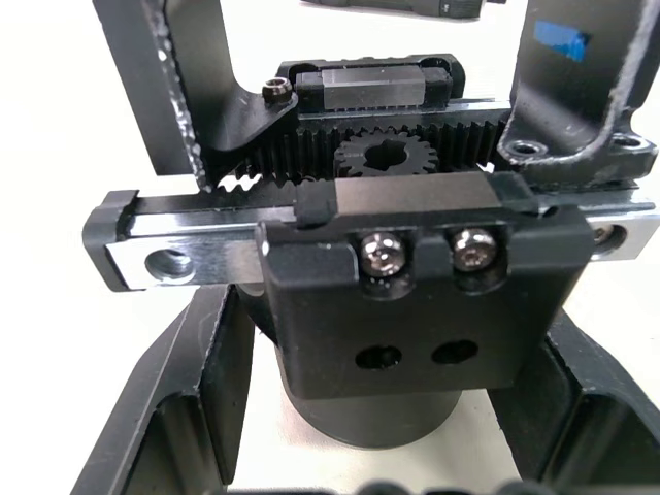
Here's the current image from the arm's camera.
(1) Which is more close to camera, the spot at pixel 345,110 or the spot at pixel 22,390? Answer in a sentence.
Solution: It's the spot at pixel 345,110.
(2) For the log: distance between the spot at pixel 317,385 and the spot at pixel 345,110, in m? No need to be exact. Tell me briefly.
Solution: Looks like 0.05 m.
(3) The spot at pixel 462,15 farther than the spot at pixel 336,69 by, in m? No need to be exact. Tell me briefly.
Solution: 0.23 m farther.
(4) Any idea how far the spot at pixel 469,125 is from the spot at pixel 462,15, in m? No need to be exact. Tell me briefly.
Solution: Straight line: 0.29 m.
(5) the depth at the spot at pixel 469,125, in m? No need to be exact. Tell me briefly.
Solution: 0.07 m from the camera.
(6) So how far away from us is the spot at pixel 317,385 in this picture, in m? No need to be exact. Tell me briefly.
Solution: Roughly 0.06 m from the viewpoint.
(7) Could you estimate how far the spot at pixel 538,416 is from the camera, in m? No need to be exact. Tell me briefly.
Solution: Maybe 0.07 m.
